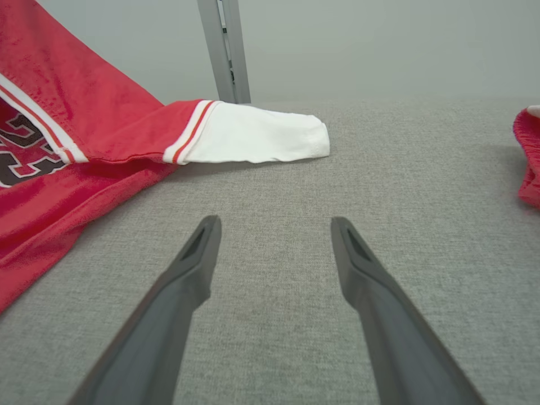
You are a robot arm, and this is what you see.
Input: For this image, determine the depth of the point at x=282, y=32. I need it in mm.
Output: The camera is 550 millimeters from the point at x=282, y=32.
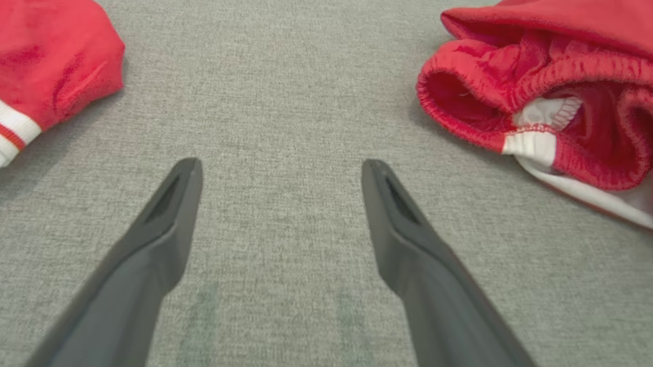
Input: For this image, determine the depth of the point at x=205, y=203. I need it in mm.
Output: The camera is 155 millimeters from the point at x=205, y=203.
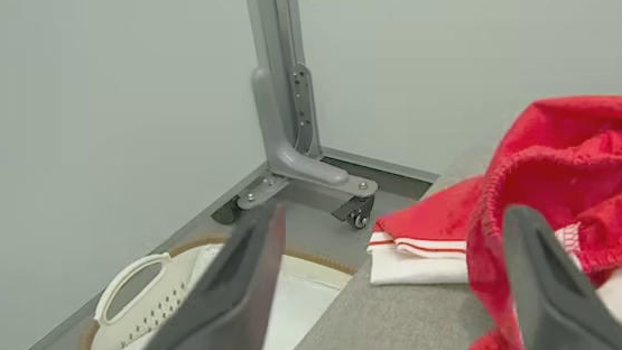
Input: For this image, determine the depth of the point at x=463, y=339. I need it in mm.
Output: The camera is 271 millimeters from the point at x=463, y=339.
